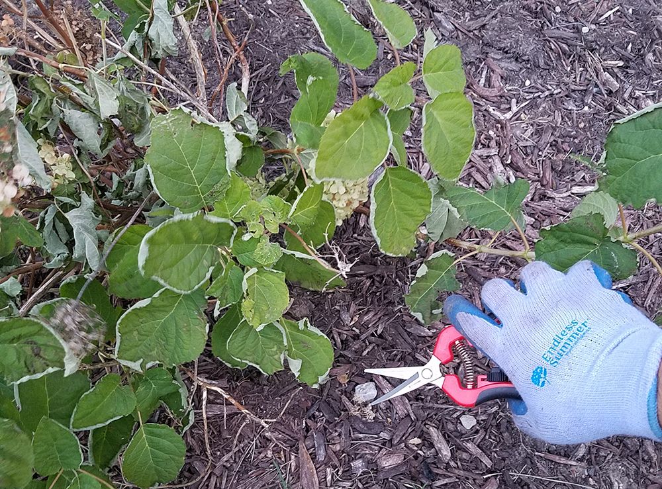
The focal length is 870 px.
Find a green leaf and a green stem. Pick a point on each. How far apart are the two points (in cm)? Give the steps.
Green leaf: pixel (584, 247), depth ≈ 61.0 cm
Green stem: pixel (490, 249), depth ≈ 65.4 cm
Gap in the image plane ≈ 5.8 cm
Depth gap = 65.4 - 61.0 = 4.4 cm
Total distance = √(gap in the image plane² + depth gap²) = √(5.8² + 4.4²) = 7.3 cm
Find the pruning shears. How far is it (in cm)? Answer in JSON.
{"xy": [450, 382], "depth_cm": 64.6}
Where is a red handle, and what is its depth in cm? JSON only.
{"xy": [477, 391], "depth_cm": 64.2}
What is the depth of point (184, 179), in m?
0.539
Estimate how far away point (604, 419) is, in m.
0.603
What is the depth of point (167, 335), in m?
0.561
